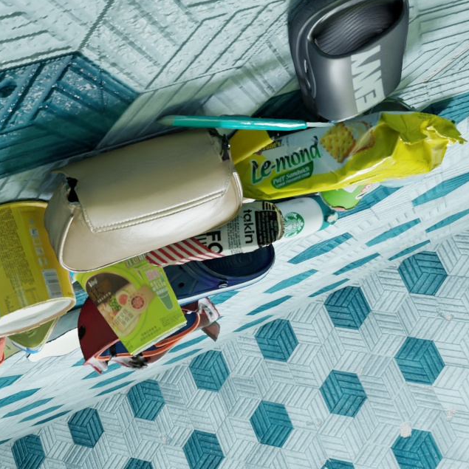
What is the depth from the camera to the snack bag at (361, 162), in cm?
78.0
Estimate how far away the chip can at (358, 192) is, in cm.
95.1
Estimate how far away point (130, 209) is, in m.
0.64
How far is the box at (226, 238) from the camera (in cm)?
79.6
